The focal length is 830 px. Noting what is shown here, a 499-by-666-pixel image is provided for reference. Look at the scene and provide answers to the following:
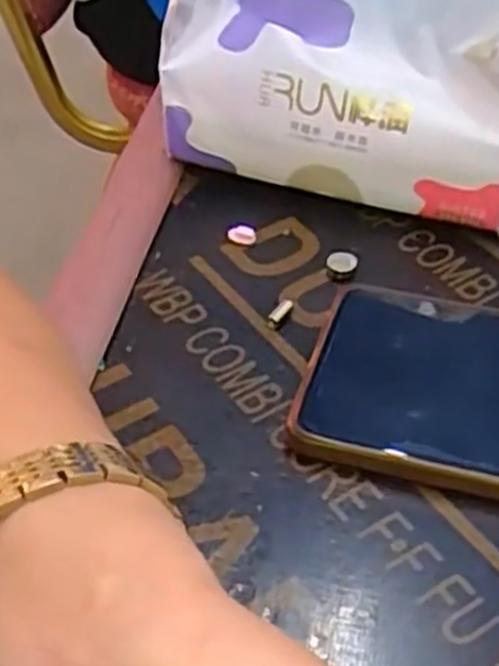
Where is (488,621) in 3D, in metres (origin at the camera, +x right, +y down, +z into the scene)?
(0.066, 0.079, 0.218)

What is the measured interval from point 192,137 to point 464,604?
8.77 inches

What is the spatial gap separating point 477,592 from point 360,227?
0.557ft

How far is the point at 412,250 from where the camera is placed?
34.1cm

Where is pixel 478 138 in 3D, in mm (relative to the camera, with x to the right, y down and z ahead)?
(83, -68, 317)

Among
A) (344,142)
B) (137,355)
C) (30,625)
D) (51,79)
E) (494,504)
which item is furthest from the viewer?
(51,79)

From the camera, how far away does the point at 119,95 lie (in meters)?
1.082

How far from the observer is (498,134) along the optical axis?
31.5 cm

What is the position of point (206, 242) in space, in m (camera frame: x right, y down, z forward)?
(-0.018, -0.035, 0.346)

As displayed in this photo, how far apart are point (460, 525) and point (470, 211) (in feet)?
0.452

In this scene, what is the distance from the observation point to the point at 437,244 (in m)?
0.339

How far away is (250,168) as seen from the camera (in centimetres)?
36.0

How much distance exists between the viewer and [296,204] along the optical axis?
35.8cm

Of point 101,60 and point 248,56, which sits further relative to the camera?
point 101,60

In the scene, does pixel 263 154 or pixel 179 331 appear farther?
pixel 263 154

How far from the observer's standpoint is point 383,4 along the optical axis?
1.079 ft

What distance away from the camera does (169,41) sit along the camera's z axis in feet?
1.129

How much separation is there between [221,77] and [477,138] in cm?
10.0

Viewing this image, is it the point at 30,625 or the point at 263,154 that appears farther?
the point at 263,154

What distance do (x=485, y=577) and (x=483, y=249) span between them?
0.149 meters

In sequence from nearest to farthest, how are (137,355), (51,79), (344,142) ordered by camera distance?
1. (137,355)
2. (344,142)
3. (51,79)

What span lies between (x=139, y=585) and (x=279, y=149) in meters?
0.239

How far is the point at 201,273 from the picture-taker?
333 millimetres
